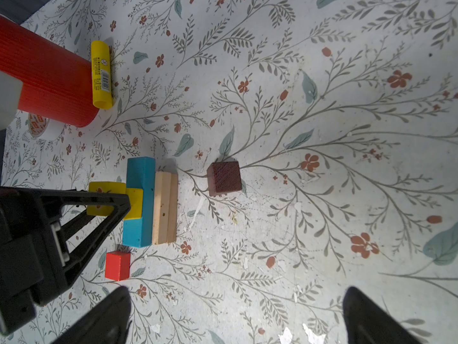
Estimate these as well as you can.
With image rows numbered from the top starting at zero, is the row number of the yellow tube at [100, 74] larger than that of the yellow cube at [134, 202]? no
Suppose the photo is turned upside down. Does the yellow cube at [134, 202] end up nearer the bottom than the yellow tube at [100, 74]? no
If someone wants the gripper to touch the yellow cube at [134, 202], which way, right or left, should they move it in the camera's view? left
To group a napkin with the yellow tube at [100, 74], which side of the photo, left or right, should it be placed on? left
Is the yellow cube at [134, 202] closer to the left or right edge of the photo? left
